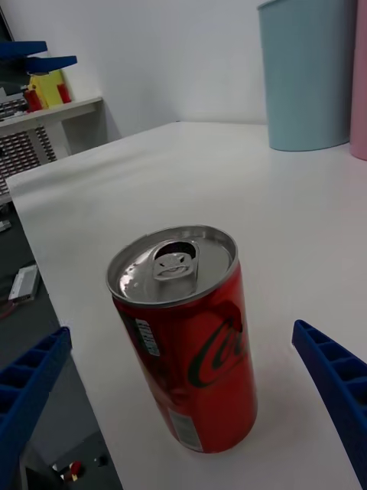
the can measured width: 0.046m.
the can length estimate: 0.109m.
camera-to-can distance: 0.104m.
